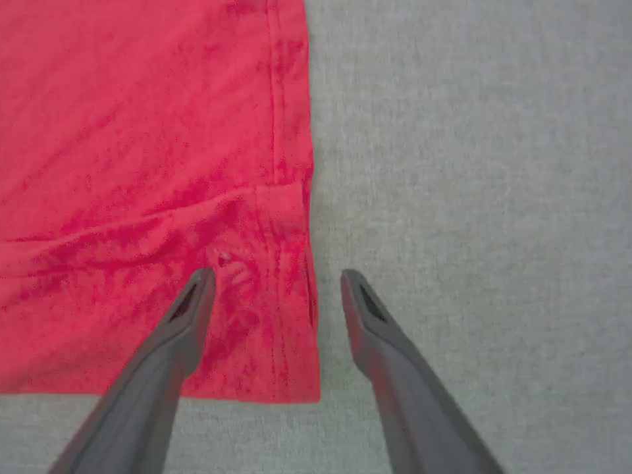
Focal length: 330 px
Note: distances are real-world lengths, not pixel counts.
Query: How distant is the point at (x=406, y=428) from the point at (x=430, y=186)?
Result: ~10.4cm
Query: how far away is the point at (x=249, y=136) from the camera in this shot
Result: ~13.8cm
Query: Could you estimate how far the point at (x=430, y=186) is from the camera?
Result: ~14.2cm
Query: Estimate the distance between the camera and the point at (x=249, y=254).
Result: ~13.0cm
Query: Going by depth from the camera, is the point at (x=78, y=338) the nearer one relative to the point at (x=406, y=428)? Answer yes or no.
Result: no
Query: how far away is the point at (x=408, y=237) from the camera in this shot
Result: ~13.8cm
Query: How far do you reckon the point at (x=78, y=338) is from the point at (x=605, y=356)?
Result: ~21.7cm
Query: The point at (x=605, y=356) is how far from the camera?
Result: ~13.9cm
